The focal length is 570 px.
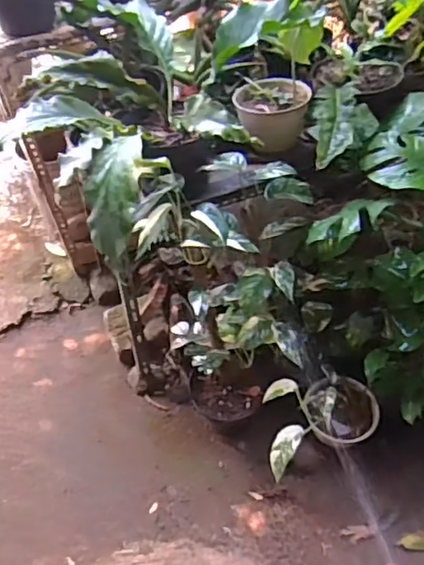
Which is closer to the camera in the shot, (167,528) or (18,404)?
(167,528)

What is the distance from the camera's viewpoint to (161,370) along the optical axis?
1862mm

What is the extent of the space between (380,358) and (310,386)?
0.839 feet

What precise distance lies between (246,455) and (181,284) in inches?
26.24

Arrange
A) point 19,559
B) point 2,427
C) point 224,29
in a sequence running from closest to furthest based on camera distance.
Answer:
point 224,29 < point 19,559 < point 2,427

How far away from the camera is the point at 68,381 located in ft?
6.309

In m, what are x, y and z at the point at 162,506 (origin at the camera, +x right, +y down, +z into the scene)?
(-0.138, 0.618, 1.586)

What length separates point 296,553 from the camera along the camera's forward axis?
1489mm

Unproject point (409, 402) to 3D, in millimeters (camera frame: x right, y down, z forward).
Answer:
(485, 293, 1419)

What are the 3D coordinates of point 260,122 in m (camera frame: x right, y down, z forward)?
(0.125, -0.414, 1.475)

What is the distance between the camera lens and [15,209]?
2.505 metres

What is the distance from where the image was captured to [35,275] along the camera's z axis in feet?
7.370

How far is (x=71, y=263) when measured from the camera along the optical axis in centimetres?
214.8

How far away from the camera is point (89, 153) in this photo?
113.2cm

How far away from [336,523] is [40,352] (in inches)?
44.53

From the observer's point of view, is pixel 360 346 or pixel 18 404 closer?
pixel 360 346

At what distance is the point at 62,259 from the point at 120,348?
21.75 inches

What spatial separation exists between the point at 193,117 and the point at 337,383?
0.845 meters

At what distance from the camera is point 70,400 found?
1873 mm

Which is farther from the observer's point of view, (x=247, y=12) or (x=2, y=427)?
(x=2, y=427)

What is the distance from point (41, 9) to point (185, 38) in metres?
0.395

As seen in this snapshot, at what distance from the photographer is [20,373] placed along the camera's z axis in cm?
196.3

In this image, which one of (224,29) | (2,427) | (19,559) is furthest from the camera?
(2,427)
